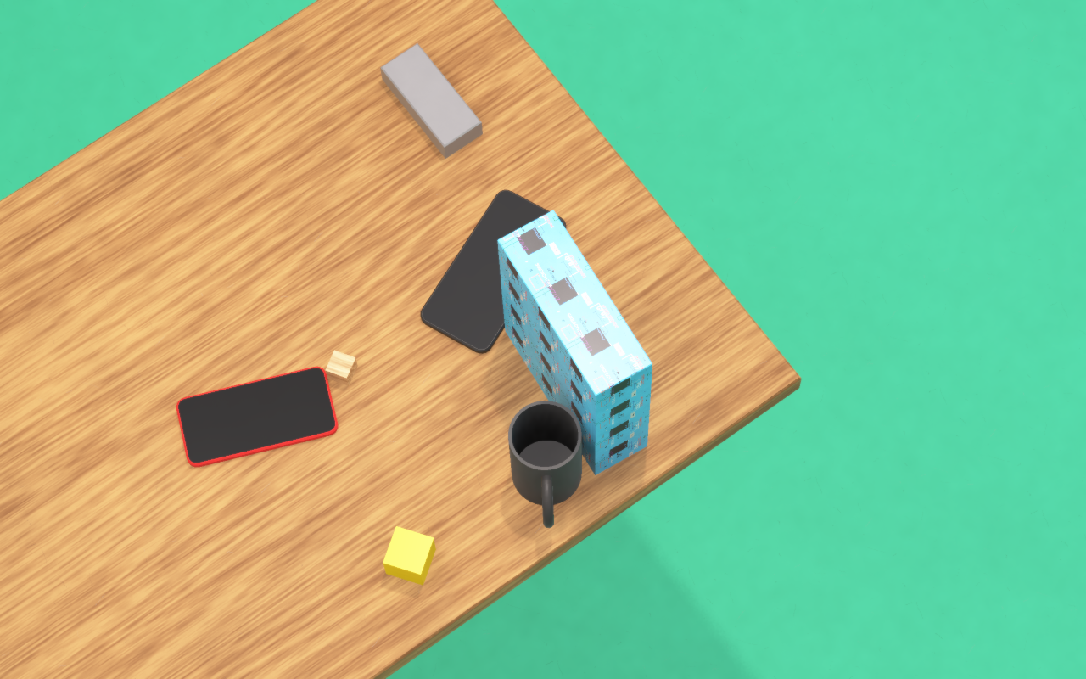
Can you tell how far the cube located at 409,555 is from the camera (meters)? 2.28 meters
Which one is more in the foreground, pixel 588,542 or the phone located at 256,417? The phone located at 256,417
So how far away from us is the block located at 431,100 in this picture (meters)? 2.46 meters
How far does the camera sit from the box located at 575,340 (meters)? 2.16 meters
Of pixel 125,204 and pixel 57,34, which lies nearer to the camera? Pixel 125,204
